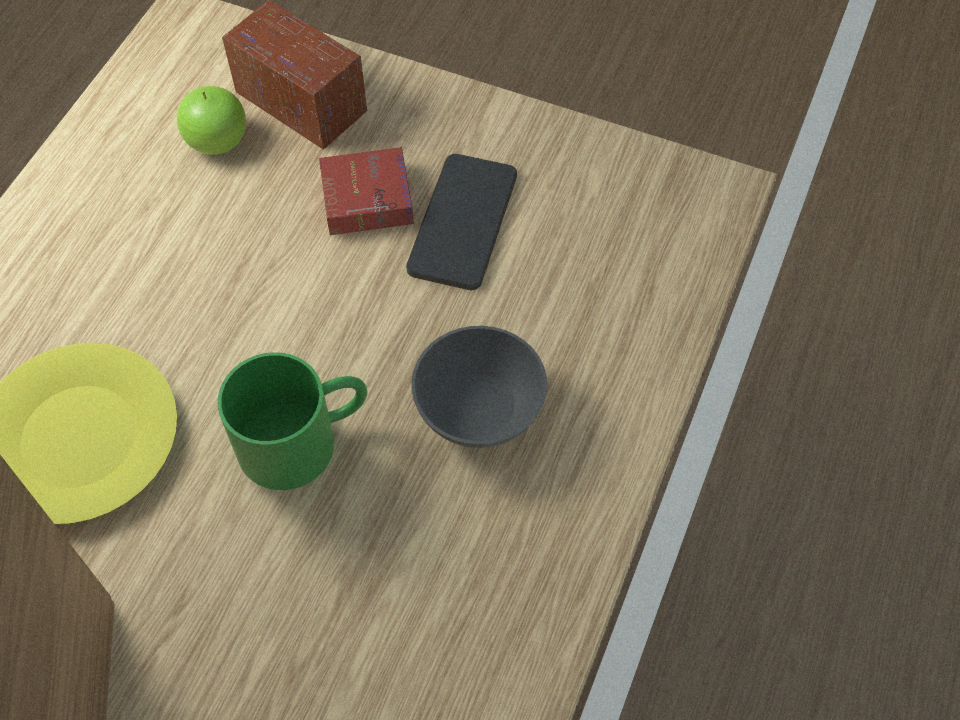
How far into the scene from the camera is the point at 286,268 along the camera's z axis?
1.141m

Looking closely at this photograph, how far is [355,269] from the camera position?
1.140 m

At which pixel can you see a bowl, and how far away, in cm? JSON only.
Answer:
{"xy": [479, 386], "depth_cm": 107.0}

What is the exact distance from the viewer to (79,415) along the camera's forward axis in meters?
1.056

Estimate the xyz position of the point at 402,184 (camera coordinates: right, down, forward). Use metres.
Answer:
(-0.074, -0.169, 1.157)

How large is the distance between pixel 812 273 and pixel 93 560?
1519 millimetres

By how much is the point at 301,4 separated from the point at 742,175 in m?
1.561

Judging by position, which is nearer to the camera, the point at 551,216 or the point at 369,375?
the point at 369,375

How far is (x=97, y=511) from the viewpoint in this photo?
99.8 centimetres

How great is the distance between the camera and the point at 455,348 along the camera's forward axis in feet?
3.494

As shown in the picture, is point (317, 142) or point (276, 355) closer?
point (276, 355)

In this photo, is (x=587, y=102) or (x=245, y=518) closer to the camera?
(x=245, y=518)

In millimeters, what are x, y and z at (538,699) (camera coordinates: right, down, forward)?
(45, 263, 934)

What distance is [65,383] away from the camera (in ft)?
3.511

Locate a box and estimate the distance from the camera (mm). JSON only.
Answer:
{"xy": [366, 191], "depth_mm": 1153}

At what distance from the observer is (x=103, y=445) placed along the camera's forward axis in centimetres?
104.1

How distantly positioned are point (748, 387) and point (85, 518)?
1310 mm

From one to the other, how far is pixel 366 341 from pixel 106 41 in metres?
1.636

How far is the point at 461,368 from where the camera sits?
1.073m
